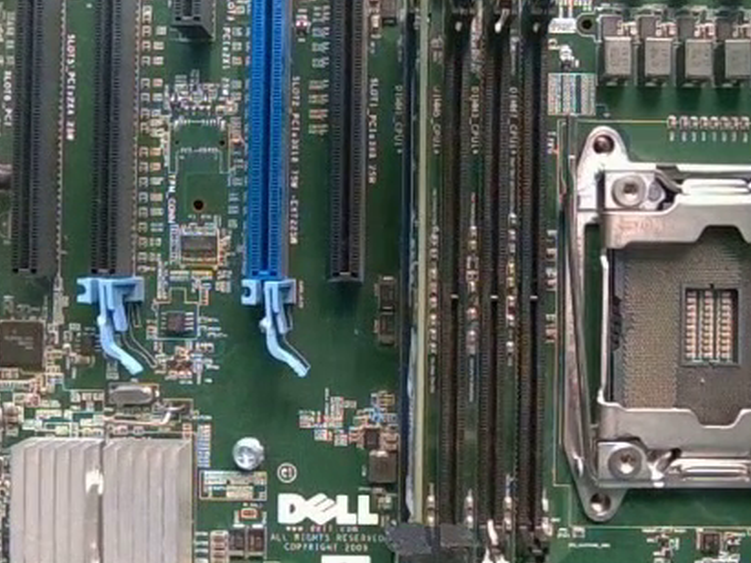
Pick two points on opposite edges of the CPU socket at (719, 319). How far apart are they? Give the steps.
Real span ≈ 8.3 cm
Endpoints: (718, 486), (721, 166)
Apparent span = √((721 − 718)² + (486 − 166)²) = 320 px
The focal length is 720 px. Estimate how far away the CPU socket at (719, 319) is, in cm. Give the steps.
Distance from the camera = focal length × real span / apparent span = 720 × 8.3 / 320 = 18.7 cm
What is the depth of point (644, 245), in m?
0.187
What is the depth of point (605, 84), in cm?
19.1
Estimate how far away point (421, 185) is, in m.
0.168
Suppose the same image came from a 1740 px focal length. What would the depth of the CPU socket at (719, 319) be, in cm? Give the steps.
Distance from the camera = focal length × real span / apparent span = 1740 × 8.3 / 320 = 45.1 cm
